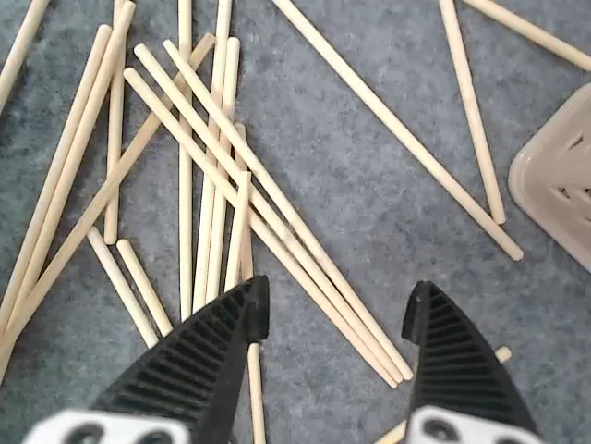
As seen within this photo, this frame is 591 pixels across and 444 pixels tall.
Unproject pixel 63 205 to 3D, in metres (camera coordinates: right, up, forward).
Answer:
(-0.110, 0.008, 0.192)

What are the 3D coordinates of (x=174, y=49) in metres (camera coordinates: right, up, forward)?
(-0.056, 0.075, 0.181)

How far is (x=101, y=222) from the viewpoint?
19.7 centimetres

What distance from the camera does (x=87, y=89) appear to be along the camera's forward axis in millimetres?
186

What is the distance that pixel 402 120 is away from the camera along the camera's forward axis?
0.647 feet

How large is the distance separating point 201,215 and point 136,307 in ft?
0.178

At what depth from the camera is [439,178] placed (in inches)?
7.77

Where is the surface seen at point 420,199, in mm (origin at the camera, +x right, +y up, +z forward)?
(56, 11, 200)

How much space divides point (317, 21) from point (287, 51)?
1.9 centimetres

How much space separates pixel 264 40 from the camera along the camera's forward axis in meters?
0.192

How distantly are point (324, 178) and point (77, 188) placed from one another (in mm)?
116

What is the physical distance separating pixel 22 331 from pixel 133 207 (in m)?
0.082

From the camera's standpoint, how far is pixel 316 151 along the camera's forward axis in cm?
19.7

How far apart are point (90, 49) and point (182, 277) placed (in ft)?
0.369

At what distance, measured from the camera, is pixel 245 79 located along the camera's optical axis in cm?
19.3

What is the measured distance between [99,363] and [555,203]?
22.3 cm

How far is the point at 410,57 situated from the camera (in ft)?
0.638

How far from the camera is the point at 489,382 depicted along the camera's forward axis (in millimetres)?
87
